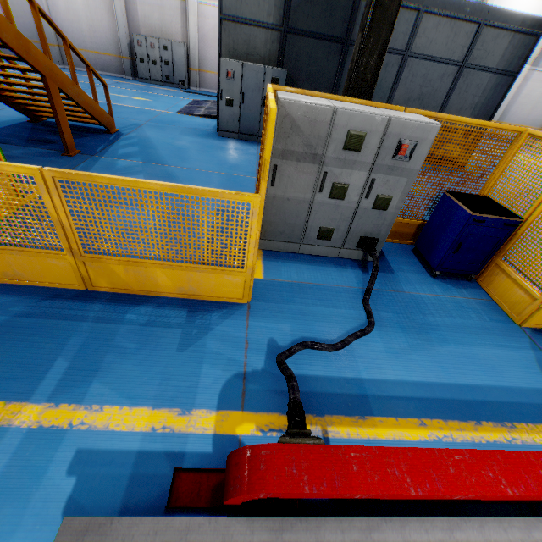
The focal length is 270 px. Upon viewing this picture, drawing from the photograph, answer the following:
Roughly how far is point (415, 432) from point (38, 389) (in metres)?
3.49

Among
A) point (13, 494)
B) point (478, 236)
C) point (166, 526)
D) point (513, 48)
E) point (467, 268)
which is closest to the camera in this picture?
point (166, 526)

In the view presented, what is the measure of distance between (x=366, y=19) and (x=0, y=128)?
30.0ft

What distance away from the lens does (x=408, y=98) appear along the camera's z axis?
9547 mm

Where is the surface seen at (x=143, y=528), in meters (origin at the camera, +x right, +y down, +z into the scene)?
(-0.74, 1.49, 1.56)

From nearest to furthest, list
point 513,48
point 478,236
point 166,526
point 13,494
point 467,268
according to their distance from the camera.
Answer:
point 166,526 < point 13,494 < point 478,236 < point 467,268 < point 513,48

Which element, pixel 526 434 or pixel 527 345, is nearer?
pixel 526 434

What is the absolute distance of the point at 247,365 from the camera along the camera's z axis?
2.88 meters

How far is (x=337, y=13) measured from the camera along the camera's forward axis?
320 inches

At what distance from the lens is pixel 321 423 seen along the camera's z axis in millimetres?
2529

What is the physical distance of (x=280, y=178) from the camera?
3.79 meters

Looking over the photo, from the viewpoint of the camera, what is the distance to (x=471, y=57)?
8.84m

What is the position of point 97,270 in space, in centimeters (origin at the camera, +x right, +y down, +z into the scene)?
(-205, -1, 320)

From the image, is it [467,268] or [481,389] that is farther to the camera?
[467,268]

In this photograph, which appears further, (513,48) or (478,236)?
(513,48)

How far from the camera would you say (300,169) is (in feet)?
12.2

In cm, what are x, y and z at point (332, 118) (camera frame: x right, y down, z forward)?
(76, -189, 337)

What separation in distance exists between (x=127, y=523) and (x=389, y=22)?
6228 mm

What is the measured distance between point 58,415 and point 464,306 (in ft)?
16.9

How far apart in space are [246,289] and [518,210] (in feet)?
14.3

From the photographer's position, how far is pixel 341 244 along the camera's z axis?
4.52 m

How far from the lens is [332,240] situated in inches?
176

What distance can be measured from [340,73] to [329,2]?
177 centimetres
